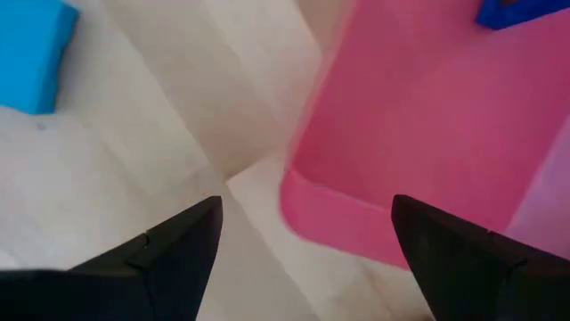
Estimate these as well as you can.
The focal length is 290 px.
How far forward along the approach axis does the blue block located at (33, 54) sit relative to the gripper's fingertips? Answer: 2.4 inches
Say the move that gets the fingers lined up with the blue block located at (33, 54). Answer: Left: 5.5 inches, up: 2.1 inches
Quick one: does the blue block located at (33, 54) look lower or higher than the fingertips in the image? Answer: Higher
